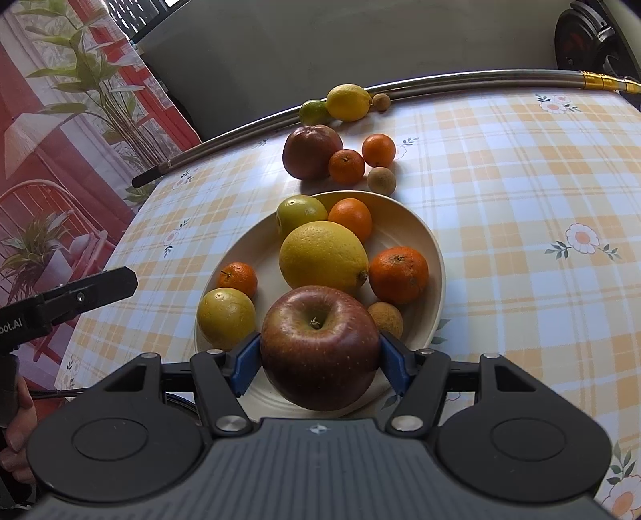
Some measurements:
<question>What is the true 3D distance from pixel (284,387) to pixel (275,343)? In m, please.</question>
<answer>0.019</answer>
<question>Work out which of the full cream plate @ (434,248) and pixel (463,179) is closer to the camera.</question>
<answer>full cream plate @ (434,248)</answer>
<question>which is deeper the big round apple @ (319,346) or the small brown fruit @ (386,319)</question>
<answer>small brown fruit</answer>
